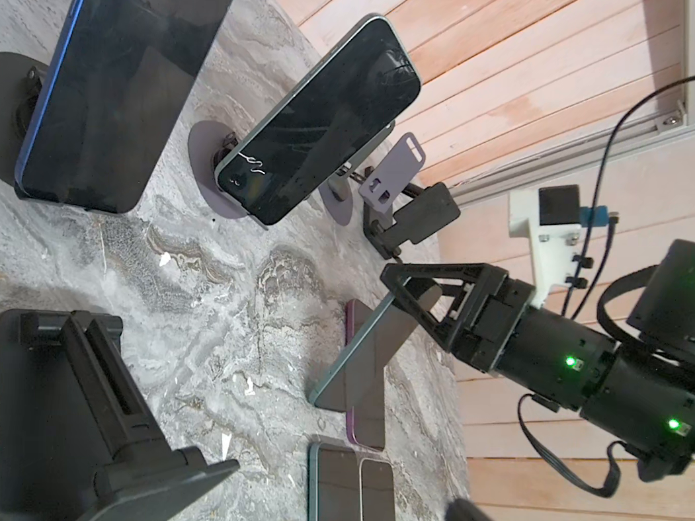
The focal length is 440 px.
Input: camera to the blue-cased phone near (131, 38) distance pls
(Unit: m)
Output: I'd say 0.179 m.
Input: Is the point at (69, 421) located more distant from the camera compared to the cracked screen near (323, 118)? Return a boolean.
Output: False
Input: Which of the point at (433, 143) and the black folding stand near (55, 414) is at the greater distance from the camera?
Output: The point at (433, 143) is the farther one.
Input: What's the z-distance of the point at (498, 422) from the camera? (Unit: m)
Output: Maybe 0.784 m.
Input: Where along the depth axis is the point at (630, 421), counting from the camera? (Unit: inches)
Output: 12.9 in, roughly.
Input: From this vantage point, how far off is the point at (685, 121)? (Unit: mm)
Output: The depth is 780 mm.
